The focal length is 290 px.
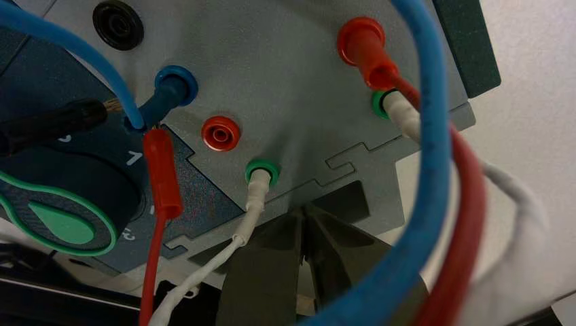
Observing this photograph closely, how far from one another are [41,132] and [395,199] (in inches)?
4.88

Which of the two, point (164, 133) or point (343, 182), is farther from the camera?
point (343, 182)

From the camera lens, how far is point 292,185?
0.406 feet

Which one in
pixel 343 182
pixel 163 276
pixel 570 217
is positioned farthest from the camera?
pixel 570 217

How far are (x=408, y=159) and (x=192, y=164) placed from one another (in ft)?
0.286

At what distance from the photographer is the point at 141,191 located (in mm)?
130

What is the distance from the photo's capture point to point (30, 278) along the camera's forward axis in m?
0.344

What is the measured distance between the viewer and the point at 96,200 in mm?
110

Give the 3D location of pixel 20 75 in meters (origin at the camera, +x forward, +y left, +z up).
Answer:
(0.099, 0.091, 0.031)

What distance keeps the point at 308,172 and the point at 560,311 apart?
0.390 m

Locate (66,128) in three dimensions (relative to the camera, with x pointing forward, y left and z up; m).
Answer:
(0.077, 0.058, 0.010)

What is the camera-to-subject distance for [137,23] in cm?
8.6

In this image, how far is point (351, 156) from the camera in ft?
0.371

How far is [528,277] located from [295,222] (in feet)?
1.076

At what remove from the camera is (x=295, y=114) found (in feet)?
0.338

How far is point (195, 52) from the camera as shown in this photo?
0.299 ft

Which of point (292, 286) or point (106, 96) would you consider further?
point (106, 96)

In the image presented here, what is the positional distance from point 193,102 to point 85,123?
0.034m

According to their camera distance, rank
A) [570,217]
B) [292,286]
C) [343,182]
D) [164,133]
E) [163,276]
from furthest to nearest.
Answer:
[570,217]
[163,276]
[343,182]
[164,133]
[292,286]

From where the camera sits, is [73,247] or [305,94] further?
[73,247]

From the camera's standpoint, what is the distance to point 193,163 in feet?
0.390

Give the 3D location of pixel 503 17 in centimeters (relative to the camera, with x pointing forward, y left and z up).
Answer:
(9.1, -7.0, 4.7)
